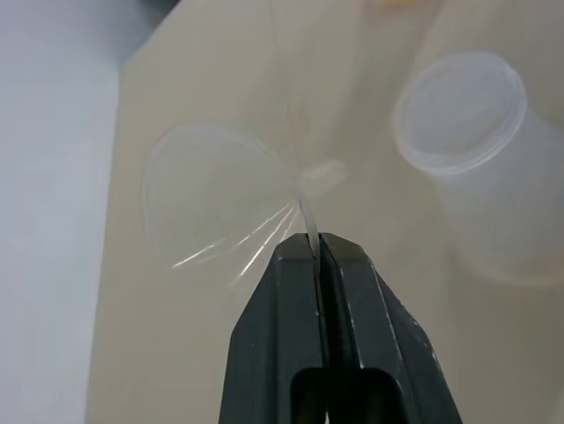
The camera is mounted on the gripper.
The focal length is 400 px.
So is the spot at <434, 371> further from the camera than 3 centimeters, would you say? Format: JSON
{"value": true}
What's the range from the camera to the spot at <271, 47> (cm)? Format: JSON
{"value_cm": 43.9}
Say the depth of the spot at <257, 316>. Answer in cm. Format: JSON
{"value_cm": 6.5}
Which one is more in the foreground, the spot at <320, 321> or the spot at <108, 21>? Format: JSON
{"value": "spot at <320, 321>"}
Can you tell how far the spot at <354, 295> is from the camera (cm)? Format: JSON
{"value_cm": 6.7}
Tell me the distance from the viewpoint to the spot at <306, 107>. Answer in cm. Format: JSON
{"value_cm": 35.6}
